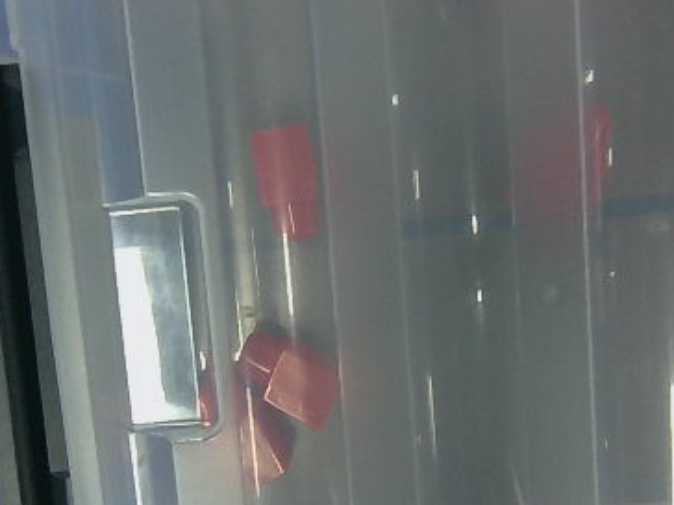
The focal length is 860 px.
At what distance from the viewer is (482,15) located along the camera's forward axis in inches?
17.07

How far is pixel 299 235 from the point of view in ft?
1.47

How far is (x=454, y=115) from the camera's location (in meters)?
0.44

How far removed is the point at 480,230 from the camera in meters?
0.45

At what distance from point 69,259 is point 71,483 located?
0.265ft

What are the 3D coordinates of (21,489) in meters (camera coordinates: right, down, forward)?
(-0.110, 0.083, 0.294)

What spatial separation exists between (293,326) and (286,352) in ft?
0.05

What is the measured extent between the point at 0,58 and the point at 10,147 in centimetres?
3.1

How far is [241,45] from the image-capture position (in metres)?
0.44

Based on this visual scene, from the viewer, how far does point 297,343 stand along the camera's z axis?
17.74 inches

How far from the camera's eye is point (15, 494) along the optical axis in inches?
11.57

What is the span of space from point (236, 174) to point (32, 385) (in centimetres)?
18.1

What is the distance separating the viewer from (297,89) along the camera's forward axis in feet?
1.45

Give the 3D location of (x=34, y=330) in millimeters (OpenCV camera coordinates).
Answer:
(-106, 27, 296)

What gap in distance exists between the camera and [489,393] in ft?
1.50

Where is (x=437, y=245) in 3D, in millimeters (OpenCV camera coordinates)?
(52, -4, 448)
